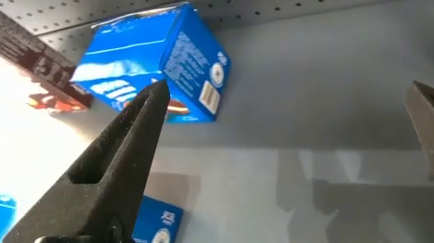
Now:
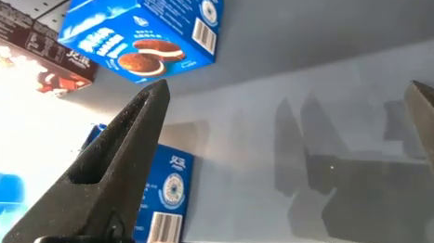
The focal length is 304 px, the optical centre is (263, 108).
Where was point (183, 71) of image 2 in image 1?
[183, 123]
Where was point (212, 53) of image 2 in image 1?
[214, 113]
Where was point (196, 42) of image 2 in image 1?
[202, 103]
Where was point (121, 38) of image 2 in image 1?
[133, 89]
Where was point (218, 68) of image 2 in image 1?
[217, 127]
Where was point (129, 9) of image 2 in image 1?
[150, 73]
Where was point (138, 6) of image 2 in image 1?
[159, 72]
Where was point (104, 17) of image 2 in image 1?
[123, 71]
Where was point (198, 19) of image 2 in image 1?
[207, 82]
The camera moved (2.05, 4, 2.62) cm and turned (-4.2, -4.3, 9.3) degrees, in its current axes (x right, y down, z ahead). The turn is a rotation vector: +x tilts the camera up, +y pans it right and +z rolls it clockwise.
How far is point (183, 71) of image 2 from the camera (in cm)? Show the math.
Match in image 1: (183, 123)
Lens distortion: small
Without the rotation = (183, 123) rotated by (4.2, 4.3, -9.3) degrees = (209, 111)
Shift in y = 111 - 71 = 40 px
Pixels from centre = 111 - 108 = 3 px
Depth = (focal length * move down - pixels from centre * move ahead) / shift = (304 * 4 - 3 * 2.62) / 40 = (1216 - 7.86) / 40 = 1208.14 / 40 = 30.2 cm
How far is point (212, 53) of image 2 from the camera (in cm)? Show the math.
Match in image 1: (214, 113)
Lens distortion: small
Without the rotation = (214, 113) rotated by (4.2, 4.3, -9.3) degrees = (237, 97)
Shift in y = 97 - 53 = 44 px
Pixels from centre = 97 - 108 = -11 px
Depth = (focal length * move down - pixels from centre * move ahead) / shift = (304 * 4 - (-11) * 2.62) / 44 = (1216 - (-28.82)) / 44 = 1244.82 / 44 = 28.3 cm
